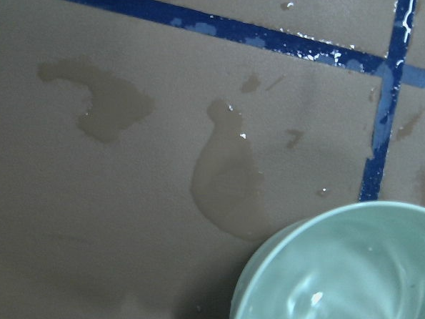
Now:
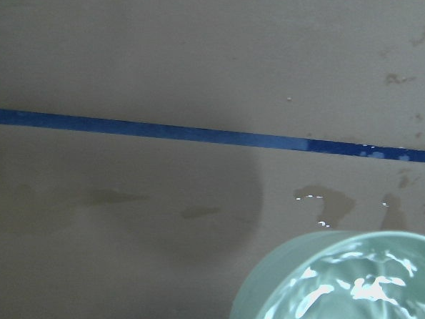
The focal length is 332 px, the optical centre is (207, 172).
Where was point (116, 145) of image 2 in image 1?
out of view
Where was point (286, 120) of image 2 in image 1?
out of view
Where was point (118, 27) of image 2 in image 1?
out of view
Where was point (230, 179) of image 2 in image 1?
out of view
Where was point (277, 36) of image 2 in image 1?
out of view
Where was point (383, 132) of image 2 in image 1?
out of view
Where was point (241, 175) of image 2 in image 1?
out of view
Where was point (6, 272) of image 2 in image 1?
out of view
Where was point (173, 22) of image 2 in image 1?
out of view
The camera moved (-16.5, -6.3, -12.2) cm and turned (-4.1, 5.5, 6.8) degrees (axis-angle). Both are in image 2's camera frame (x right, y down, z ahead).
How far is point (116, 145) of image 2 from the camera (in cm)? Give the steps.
Match in image 1: out of view, so can't triangulate
Depth by eye ≈ 23.4 cm
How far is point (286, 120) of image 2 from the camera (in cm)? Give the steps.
Match in image 1: out of view, so can't triangulate
Depth by eye ≈ 25.6 cm
